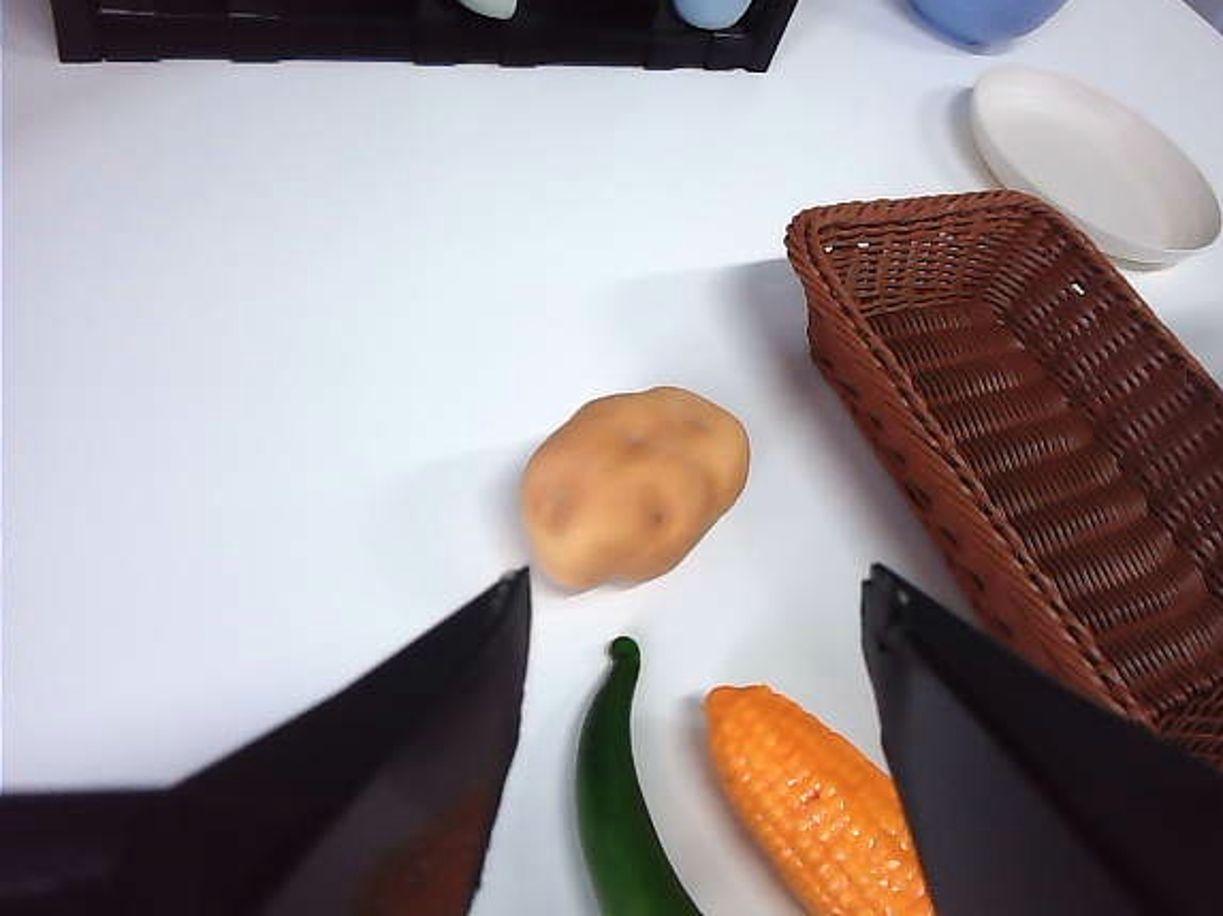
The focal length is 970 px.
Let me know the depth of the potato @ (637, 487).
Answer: 13.0 in
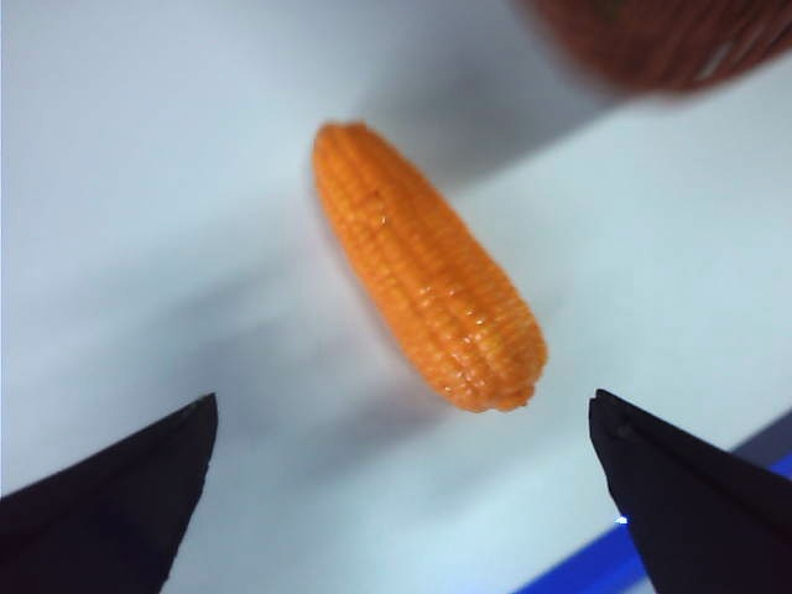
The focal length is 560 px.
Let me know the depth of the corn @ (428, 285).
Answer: 7.9 in
